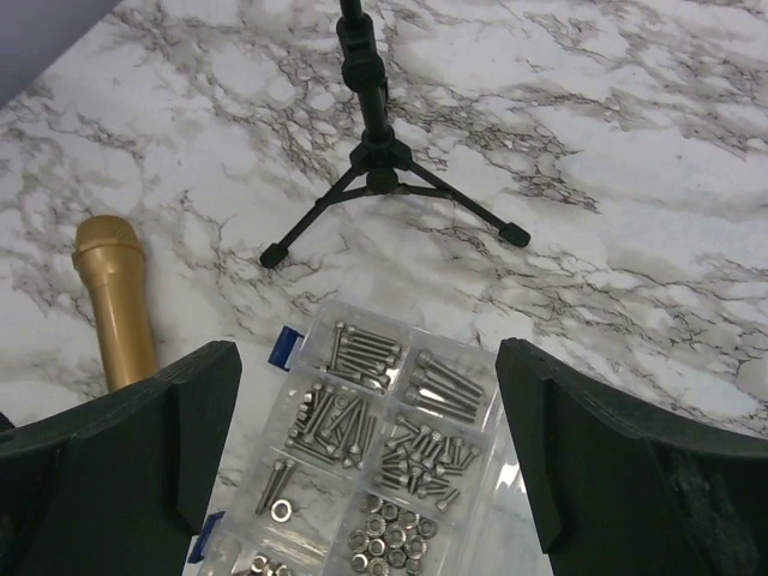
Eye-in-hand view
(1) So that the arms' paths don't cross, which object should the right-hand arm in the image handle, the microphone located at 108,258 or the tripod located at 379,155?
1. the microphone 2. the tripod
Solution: 2
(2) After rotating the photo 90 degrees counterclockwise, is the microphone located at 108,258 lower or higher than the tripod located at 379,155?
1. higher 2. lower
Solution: 2
